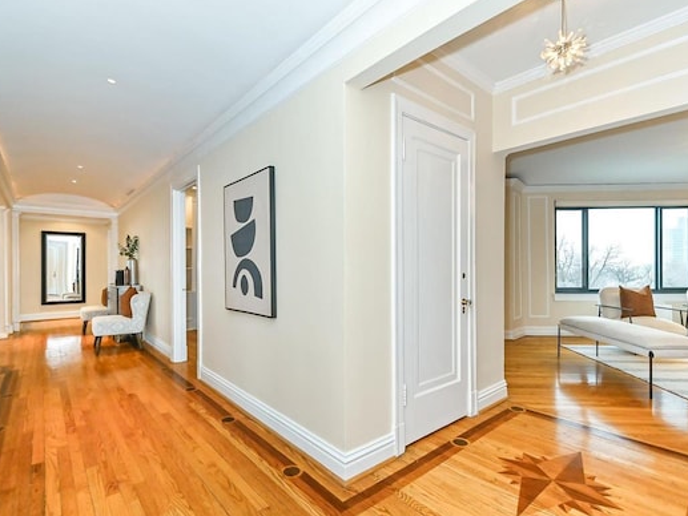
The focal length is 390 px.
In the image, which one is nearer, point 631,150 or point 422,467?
point 422,467

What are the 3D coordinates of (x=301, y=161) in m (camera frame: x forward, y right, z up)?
(2.51, -0.27, 0.61)

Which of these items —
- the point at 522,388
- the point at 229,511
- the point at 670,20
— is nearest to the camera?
the point at 229,511

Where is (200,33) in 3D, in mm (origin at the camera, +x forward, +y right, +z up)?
(2212, -809, 1257)

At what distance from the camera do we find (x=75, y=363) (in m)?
4.61

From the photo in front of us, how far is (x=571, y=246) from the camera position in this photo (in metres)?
6.76

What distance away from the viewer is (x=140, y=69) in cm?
261

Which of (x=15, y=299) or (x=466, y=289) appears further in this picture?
(x=15, y=299)

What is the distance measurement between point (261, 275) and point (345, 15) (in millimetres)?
1724

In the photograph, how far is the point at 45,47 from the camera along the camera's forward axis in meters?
2.34

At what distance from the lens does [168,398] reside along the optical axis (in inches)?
135

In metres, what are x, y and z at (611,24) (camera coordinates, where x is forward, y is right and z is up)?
(2.34, 1.58, 1.38)

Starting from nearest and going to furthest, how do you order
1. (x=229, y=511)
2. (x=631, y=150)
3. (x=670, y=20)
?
(x=229, y=511) → (x=670, y=20) → (x=631, y=150)

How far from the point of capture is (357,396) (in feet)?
7.27

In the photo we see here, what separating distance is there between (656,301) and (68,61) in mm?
8194

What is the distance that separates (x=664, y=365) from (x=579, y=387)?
1614 mm

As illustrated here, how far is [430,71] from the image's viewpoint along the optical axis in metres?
2.66

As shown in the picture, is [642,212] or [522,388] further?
[642,212]

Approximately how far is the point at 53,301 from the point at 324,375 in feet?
27.8

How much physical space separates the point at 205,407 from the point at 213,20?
110 inches

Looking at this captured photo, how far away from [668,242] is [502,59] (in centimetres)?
585

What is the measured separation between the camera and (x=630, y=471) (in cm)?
222

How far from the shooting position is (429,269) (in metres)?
2.67
